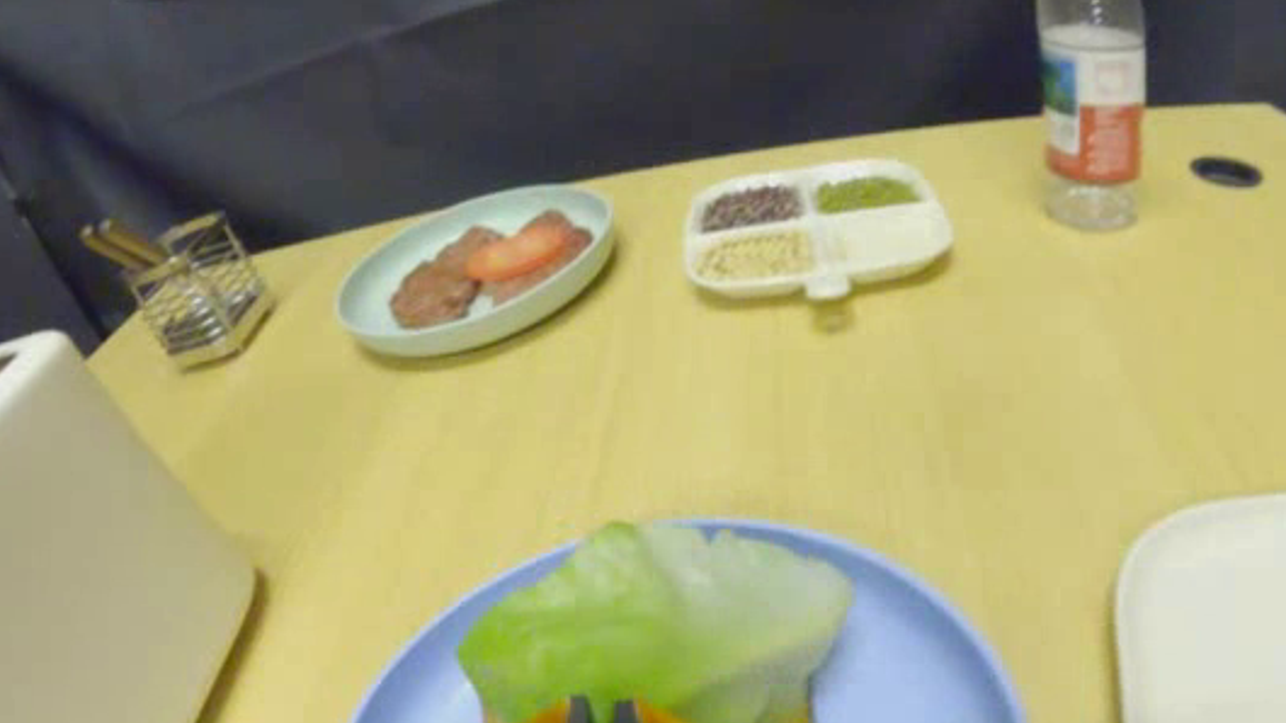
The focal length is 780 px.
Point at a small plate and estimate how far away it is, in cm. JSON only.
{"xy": [360, 302], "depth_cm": 54.9}
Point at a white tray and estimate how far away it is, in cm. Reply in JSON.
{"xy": [877, 241], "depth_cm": 44.4}
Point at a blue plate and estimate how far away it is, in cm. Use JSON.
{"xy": [911, 697], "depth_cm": 20.3}
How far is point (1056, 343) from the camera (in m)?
0.352
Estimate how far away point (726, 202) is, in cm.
54.4
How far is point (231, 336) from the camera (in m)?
0.567
